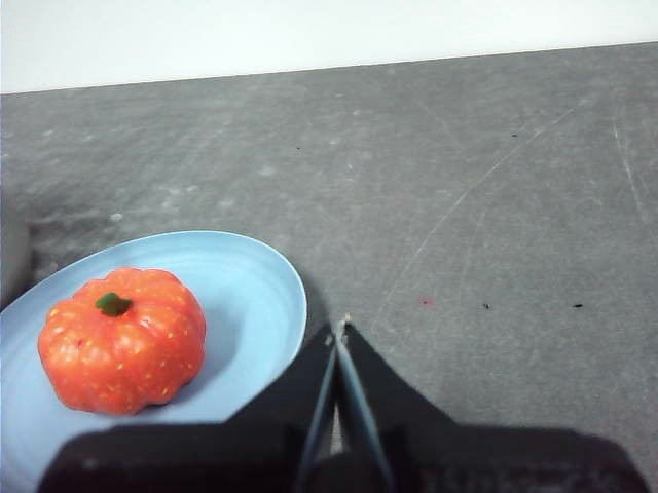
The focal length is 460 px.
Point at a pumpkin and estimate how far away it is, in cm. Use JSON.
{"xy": [119, 344], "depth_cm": 22.4}
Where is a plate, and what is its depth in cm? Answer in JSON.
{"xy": [248, 290], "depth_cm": 31.8}
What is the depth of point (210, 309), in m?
0.311
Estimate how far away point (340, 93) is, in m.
0.629
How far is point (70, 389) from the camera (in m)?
0.224
